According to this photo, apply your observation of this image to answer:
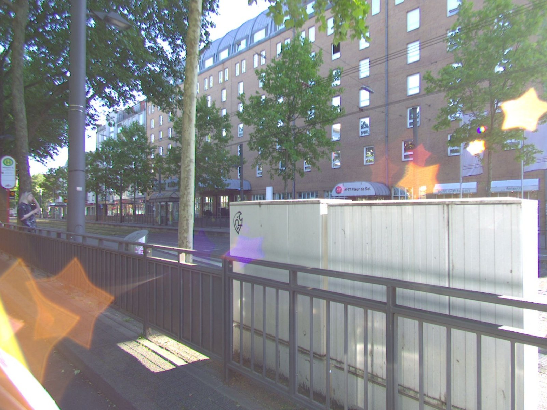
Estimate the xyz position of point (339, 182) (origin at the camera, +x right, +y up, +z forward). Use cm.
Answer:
(675, 224, 3421)

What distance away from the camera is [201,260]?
32.7 ft

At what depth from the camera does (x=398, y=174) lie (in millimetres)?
29645

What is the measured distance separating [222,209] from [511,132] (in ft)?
136

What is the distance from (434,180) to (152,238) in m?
21.9

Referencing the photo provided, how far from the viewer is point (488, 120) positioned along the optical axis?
12.3 m

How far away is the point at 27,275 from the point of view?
7.50 meters

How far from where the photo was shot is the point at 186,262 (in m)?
9.78

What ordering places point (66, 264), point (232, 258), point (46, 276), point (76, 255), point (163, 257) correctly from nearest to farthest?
point (76, 255), point (66, 264), point (46, 276), point (163, 257), point (232, 258)

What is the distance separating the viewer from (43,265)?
7018 millimetres

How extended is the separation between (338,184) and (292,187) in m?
6.17

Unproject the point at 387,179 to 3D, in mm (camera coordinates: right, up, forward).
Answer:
(10278, 2192, 30343)

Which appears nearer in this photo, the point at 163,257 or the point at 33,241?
the point at 33,241

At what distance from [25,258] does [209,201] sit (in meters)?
43.5

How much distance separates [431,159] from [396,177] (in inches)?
132

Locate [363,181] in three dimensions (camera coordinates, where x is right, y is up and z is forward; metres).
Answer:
(8.65, 2.17, 32.38)

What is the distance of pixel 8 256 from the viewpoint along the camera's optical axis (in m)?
9.68

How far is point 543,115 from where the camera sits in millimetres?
11750

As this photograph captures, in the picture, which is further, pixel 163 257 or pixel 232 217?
pixel 163 257

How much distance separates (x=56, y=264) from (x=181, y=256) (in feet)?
15.5

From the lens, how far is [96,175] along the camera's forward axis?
54198mm

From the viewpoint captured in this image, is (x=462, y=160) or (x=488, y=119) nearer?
(x=488, y=119)

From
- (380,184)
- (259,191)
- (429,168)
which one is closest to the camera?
(429,168)
